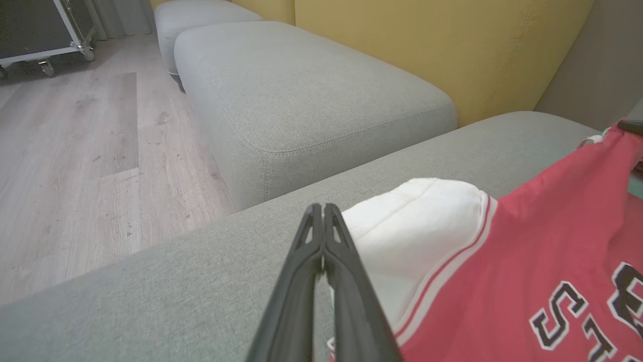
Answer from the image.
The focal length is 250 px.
What is the direct line distance between point 584,202 and the floor at 76,151 (inches)? Round it. 58 inches
What's the depth of point 398,120 in this frame (inches)? Round it. 21 inches
Please report the distance between the lens and the floor at 76,151. In inches, please. Round it. 38 inches
When you look at this picture and think about how far things are from the camera, which would you say is nearer, point 584,202 or point 250,98? Point 584,202
What distance is point 379,264 from the camera at (inches)? Round it. 5 inches
What is the depth value of point 107,30 (inches)? Round it. 91 inches
Assess if point 226,269 is at a larger distance from the camera than point 306,197. (yes/no) No
